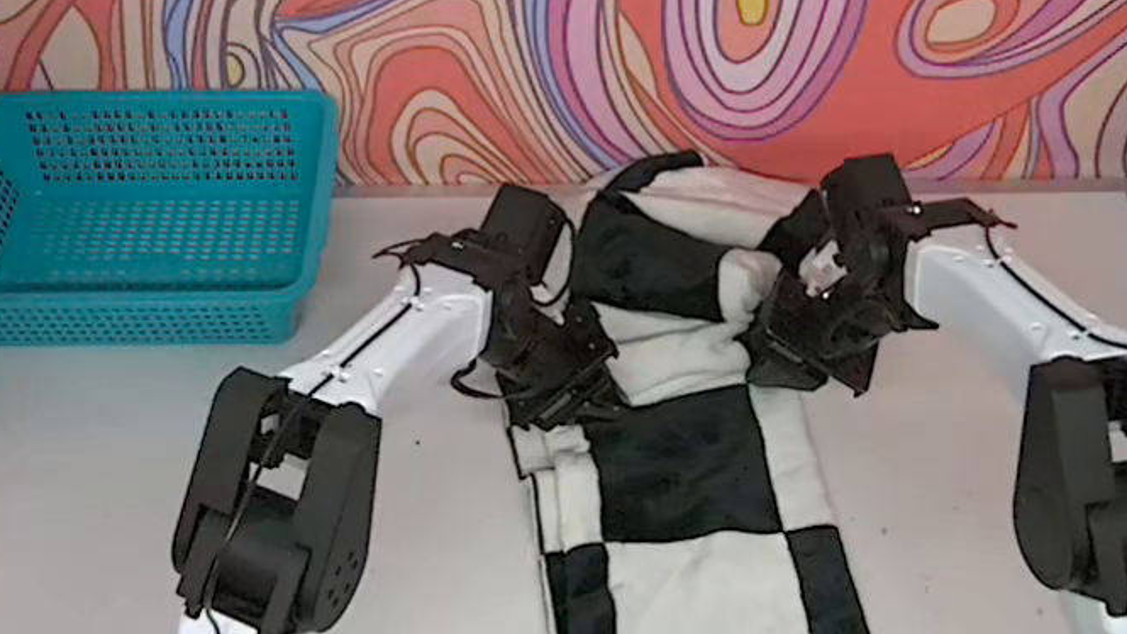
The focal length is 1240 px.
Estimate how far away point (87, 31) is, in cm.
111.9
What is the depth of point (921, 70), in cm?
116.7
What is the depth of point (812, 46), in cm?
114.7
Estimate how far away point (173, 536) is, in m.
0.676
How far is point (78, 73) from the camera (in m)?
1.161
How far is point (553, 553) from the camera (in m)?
0.957
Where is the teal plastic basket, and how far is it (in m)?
(92, 219), 1.209 m
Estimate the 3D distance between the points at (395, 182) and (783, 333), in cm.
46.3
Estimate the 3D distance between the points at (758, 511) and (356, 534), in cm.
41.2
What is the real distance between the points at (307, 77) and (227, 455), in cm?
57.4
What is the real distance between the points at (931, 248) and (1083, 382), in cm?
17.5
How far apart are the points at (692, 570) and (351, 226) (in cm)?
52.0
